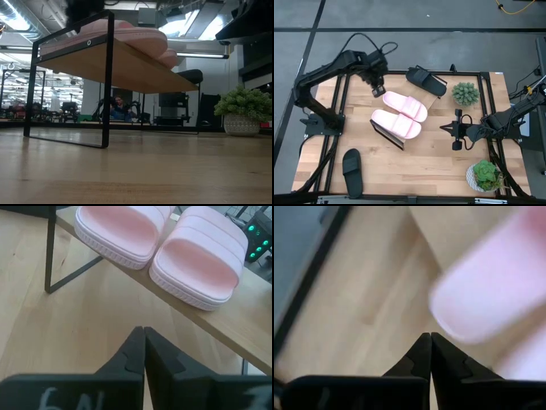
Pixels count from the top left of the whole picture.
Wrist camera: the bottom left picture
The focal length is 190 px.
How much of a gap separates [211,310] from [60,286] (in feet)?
0.854

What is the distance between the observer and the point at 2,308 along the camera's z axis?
0.884ft

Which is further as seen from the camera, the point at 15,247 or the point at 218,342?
the point at 218,342

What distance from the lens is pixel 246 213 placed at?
3.778 meters

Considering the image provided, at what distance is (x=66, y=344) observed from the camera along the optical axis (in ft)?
0.910

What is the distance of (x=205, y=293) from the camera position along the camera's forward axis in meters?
0.186

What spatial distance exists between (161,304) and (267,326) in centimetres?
20.8

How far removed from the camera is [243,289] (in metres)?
0.280

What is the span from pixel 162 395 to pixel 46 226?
0.469 metres

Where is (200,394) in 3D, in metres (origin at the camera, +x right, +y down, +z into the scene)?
(0.015, 0.020, 0.044)

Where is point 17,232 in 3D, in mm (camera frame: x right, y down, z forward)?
(-246, -157, 375)

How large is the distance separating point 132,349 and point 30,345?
0.234 m

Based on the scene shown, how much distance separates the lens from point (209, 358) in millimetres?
377

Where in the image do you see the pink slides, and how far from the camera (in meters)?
[204, 254], 0.185 meters

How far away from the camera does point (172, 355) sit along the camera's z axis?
72 millimetres

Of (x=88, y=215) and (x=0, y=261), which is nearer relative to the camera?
(x=88, y=215)

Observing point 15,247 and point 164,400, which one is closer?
point 164,400

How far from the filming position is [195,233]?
0.191 metres
